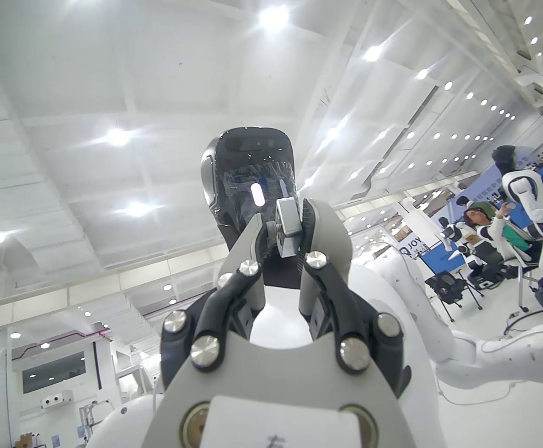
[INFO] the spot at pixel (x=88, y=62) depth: 6.9 feet.
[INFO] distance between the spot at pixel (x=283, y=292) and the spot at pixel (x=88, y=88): 11.5 feet.
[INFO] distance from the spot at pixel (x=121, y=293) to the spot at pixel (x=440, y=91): 27.4 feet.
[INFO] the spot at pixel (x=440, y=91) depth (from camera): 15.3 feet.
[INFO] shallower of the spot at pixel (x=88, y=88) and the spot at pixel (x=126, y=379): The spot at pixel (x=88, y=88).
